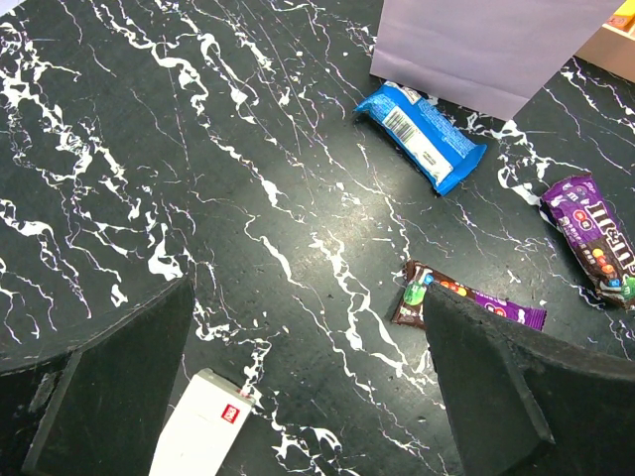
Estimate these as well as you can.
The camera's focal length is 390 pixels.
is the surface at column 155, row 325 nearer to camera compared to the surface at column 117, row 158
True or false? True
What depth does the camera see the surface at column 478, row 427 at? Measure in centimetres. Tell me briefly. Around 9.8 cm.
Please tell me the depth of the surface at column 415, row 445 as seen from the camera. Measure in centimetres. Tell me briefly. 33.8 cm from the camera.
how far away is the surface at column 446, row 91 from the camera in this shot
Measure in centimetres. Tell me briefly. Close to 38.2 cm.
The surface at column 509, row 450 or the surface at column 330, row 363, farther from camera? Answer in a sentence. The surface at column 330, row 363 is the farther one.
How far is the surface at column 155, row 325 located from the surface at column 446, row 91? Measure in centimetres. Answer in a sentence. That's roughly 36.6 cm.
